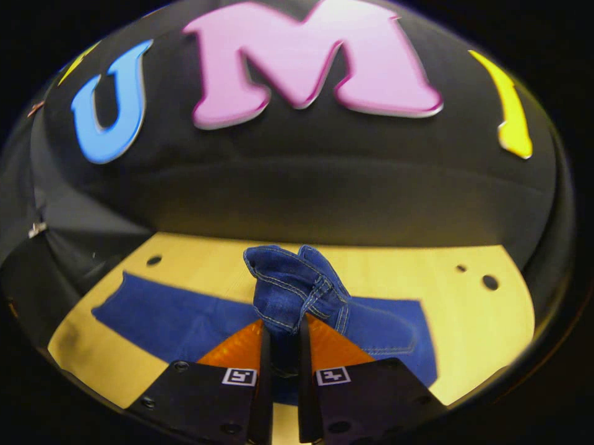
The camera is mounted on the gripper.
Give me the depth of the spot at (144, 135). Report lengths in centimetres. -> It's 43.7 cm away.
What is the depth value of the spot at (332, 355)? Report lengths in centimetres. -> 7.0 cm.
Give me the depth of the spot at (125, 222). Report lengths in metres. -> The depth is 0.604 m.
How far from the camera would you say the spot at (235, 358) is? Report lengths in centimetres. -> That's 6.6 cm.
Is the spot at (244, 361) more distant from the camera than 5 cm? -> yes
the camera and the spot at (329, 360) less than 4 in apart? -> yes
